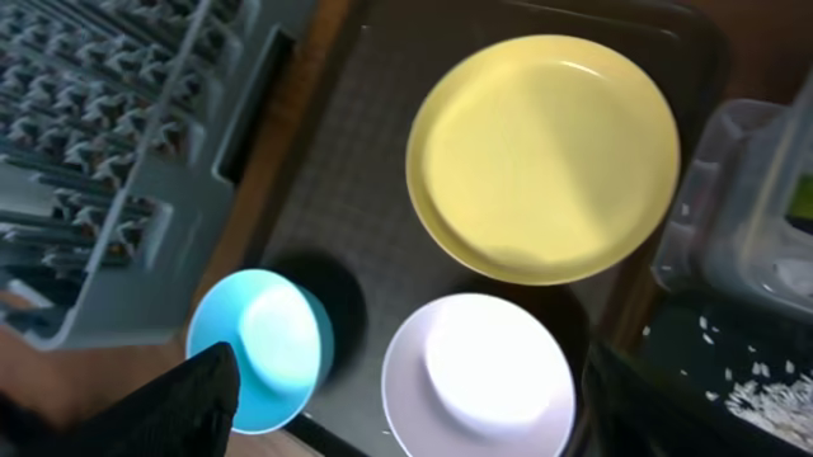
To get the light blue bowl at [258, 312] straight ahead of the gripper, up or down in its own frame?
down
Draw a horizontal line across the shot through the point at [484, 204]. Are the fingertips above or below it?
below
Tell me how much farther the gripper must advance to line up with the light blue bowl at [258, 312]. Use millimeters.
222 millimeters
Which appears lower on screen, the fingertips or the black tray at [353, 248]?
the fingertips
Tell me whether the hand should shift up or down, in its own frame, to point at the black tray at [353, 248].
down
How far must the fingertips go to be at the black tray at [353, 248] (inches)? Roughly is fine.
10 inches
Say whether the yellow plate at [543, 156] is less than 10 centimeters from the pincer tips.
no
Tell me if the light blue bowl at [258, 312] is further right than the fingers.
no
